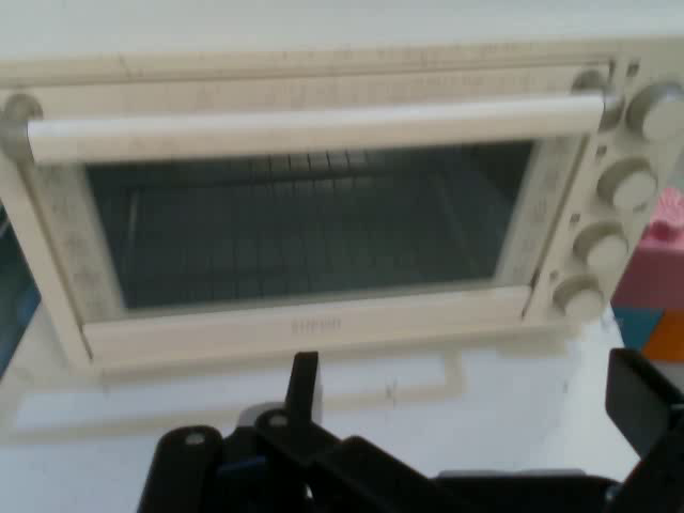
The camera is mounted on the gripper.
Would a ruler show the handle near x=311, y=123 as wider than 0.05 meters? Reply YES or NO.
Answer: NO.
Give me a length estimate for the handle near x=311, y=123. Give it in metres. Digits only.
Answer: 0.33
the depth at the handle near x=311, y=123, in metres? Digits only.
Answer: 0.38
